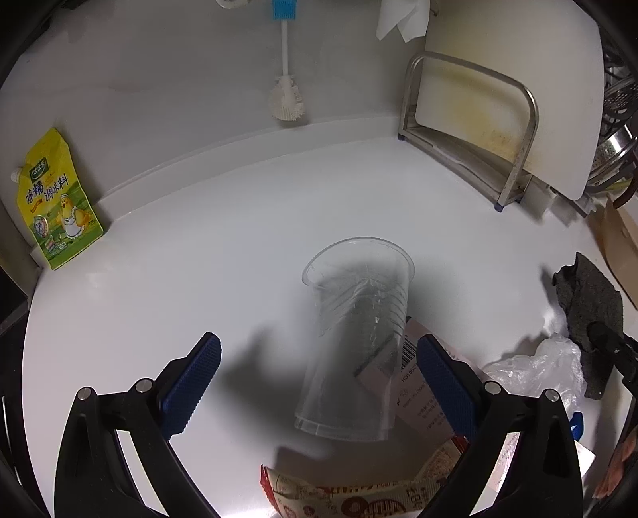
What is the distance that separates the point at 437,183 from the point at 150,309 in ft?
1.133

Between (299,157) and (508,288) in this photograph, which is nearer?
(508,288)

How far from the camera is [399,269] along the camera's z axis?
0.629 feet

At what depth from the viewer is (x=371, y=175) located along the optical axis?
283 millimetres

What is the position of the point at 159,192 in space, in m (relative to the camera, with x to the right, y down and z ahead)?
(-0.213, -0.099, 0.265)

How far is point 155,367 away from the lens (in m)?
0.139

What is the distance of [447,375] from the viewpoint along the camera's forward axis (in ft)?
0.249

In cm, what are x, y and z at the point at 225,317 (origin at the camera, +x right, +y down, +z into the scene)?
(-6.9, 3.7, 16.7)

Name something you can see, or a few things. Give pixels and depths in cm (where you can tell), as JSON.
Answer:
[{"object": "brush", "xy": [285, 80], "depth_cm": 23.4}, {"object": "cutting board", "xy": [499, 100]}, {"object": "clear plastic cup", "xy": [355, 339]}, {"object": "yellow seasoning pouch", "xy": [56, 199]}, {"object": "crumpled clear plastic bag", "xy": [546, 371]}, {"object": "snack wrapper", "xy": [351, 494]}]

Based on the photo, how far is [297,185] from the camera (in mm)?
269

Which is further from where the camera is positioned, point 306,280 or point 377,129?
point 377,129

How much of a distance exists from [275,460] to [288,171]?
0.295 meters

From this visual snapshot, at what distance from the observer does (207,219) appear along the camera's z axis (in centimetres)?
23.6

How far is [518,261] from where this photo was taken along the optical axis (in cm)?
19.6

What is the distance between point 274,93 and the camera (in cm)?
24.6

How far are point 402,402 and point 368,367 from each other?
0.032m

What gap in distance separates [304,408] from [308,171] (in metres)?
0.261

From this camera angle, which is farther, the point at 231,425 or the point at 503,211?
the point at 503,211
